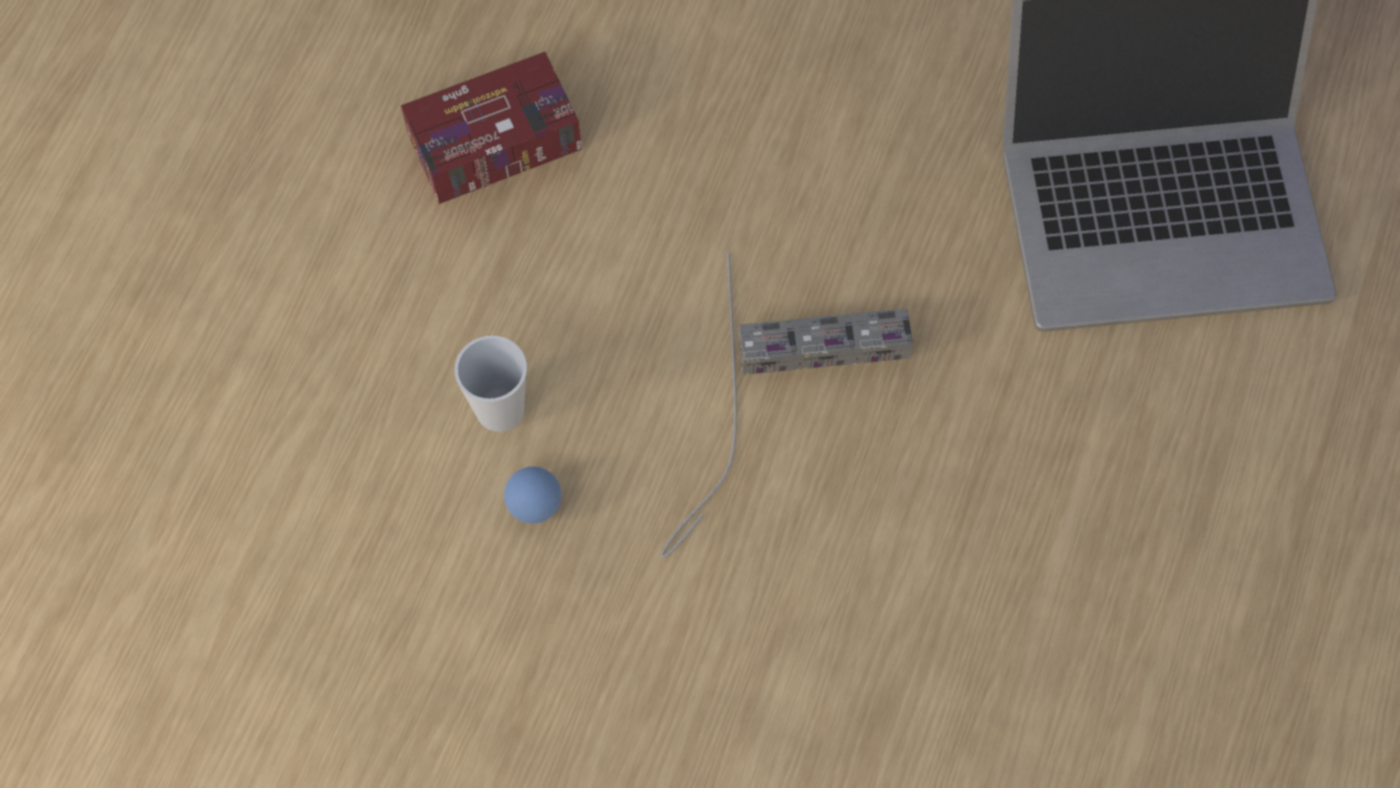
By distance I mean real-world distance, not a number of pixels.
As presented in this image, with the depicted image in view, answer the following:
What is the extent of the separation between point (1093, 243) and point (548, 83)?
600 mm

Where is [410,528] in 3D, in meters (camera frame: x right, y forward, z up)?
(-0.289, 2.043, -0.134)

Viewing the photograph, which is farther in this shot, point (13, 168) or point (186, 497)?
point (13, 168)

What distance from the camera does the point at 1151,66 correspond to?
7.026 ft

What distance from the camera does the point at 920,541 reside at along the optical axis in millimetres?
2038

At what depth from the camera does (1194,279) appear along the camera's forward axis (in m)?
2.14

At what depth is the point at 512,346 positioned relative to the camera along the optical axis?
6.593ft

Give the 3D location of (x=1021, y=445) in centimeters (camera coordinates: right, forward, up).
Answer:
(32.6, 207.8, -5.2)

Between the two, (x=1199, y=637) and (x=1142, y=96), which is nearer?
(x=1199, y=637)

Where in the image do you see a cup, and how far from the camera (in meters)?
(493, 378), 2.079 meters

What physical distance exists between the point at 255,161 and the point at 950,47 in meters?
0.77

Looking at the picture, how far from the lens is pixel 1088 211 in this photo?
7.113ft

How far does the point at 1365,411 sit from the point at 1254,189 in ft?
0.87

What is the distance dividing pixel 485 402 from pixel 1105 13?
2.445 feet

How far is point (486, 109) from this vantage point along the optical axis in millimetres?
2159

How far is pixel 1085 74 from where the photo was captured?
2140mm

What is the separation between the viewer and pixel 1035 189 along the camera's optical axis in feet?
7.15

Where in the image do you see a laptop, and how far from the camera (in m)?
[1160,159], 2.193 m
